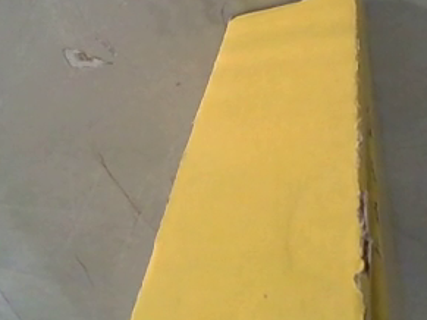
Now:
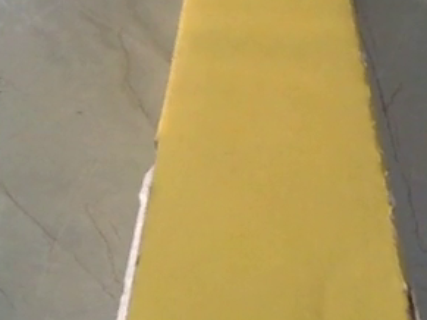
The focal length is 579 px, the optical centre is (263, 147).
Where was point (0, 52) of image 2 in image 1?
[117, 25]
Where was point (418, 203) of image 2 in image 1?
out of view
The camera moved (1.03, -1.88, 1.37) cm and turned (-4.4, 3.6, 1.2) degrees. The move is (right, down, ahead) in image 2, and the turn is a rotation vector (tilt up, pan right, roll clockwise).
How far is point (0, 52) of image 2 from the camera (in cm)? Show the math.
In image 1: (117, 25)
Lens distortion: small
Corrected for the turn = (117, 25) rotated by (4.4, -3.6, -1.2) degrees = (71, -21)
Parallax in y = -21 − 52 = -73 px
Pixels from centre = -21 − 147 = -168 px
Depth = (focal length × move down − pixels from centre × move ahead) / parallax = (579 × (-1.88) − (-168) × 1.37) / (-73) = (-1088.52 − (-230.16)) / (-73) = -858.36 / (-73) = 11.8 cm
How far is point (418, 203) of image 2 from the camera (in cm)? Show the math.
In image 1: out of view, so can't triangulate
Depth by eye ≈ 15.4 cm
